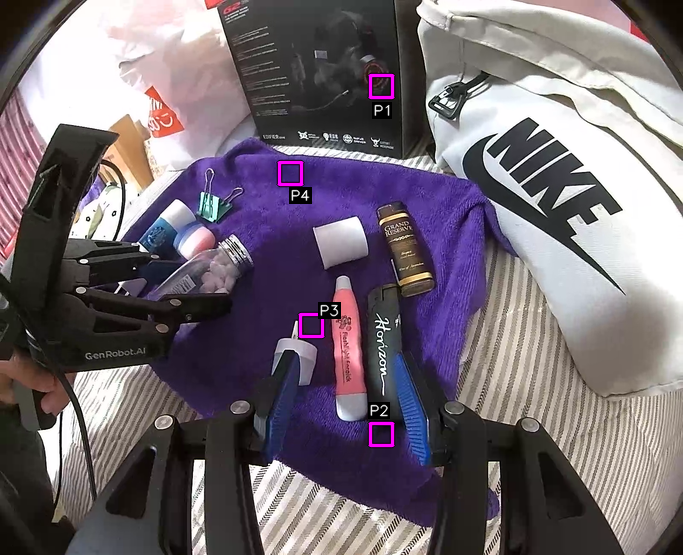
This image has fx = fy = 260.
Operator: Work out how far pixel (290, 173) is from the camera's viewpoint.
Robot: 9.1 in
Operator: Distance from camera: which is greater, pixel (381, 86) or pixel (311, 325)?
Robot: Pixel (381, 86)
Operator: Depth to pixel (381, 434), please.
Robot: 4.7 in
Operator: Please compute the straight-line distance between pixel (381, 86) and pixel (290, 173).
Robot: 5.0 in
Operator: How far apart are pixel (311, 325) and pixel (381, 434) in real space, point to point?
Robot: 3.1 in
